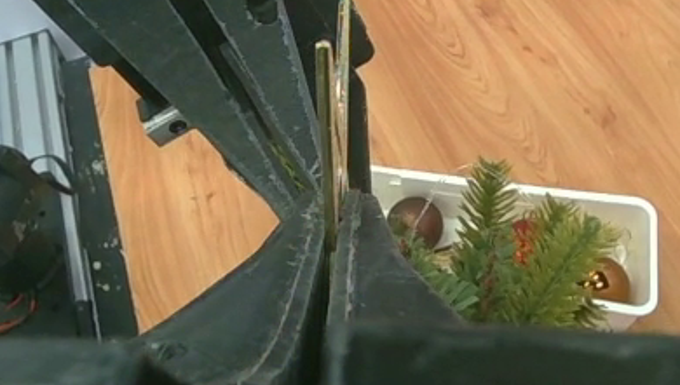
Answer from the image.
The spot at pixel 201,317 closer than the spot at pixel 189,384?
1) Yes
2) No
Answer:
2
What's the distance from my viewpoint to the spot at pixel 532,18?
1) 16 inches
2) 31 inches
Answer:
2
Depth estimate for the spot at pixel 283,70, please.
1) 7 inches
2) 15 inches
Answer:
1
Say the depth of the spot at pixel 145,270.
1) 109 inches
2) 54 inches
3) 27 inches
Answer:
3
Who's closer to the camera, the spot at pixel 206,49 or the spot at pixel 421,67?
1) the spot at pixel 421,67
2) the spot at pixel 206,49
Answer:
2
